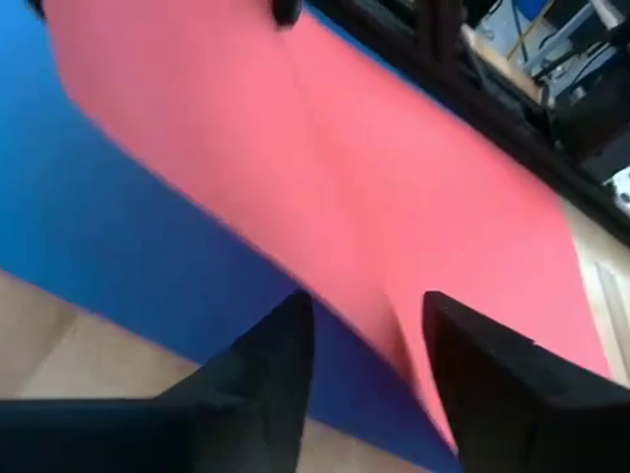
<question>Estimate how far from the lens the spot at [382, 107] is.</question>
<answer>9.5 in</answer>
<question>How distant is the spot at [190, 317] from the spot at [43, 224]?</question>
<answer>1.8 in</answer>
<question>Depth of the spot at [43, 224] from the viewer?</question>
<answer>4.6 in</answer>
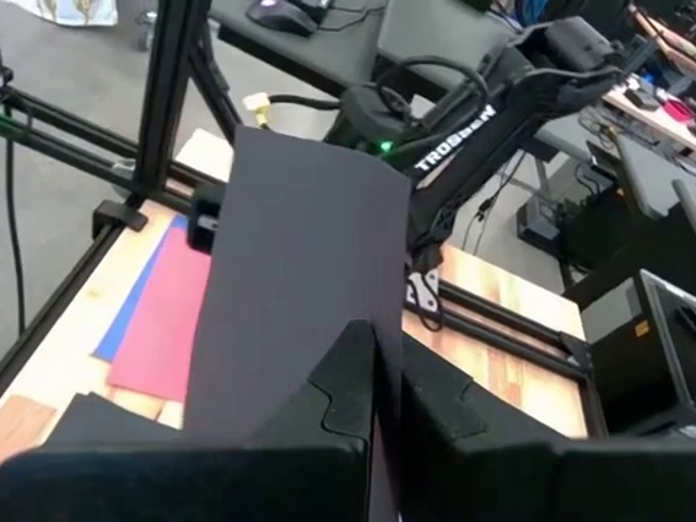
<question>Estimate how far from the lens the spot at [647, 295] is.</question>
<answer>51.2 in</answer>
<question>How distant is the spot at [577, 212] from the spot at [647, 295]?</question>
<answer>45.5 in</answer>
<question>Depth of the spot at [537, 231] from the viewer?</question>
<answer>95.2 in</answer>
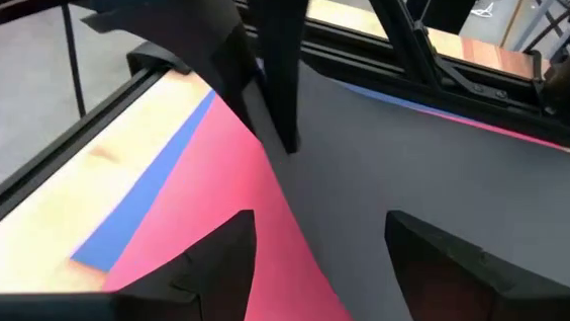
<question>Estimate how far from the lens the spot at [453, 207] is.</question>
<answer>8.7 in</answer>
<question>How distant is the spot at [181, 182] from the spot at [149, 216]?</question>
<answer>1.1 in</answer>
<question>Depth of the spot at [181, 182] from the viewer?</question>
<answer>8.3 in</answer>
